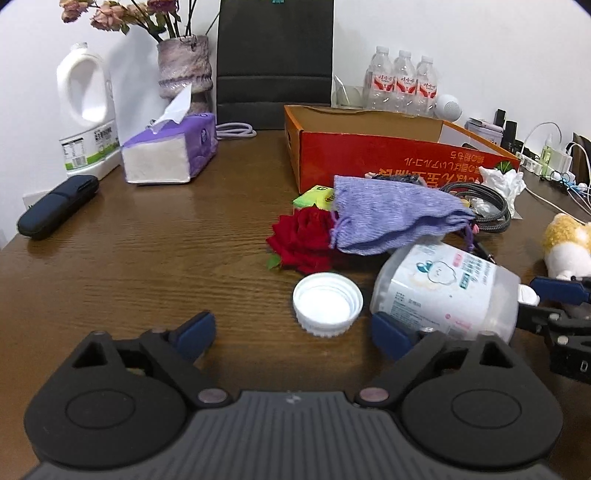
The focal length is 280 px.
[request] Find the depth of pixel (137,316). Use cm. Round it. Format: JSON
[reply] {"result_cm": 16}
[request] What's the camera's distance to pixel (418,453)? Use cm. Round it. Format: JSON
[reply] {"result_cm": 4}
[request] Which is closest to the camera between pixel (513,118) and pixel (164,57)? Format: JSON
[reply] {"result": "pixel (164,57)"}
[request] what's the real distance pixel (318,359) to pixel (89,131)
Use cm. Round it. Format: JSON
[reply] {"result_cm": 44}
